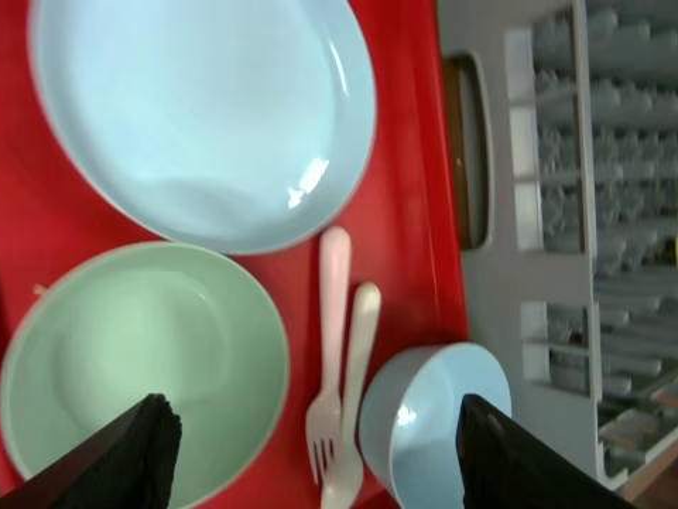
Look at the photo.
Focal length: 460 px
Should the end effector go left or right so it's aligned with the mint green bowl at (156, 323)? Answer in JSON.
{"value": "left"}
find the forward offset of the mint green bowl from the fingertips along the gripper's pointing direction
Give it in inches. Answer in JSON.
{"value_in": 5.0}
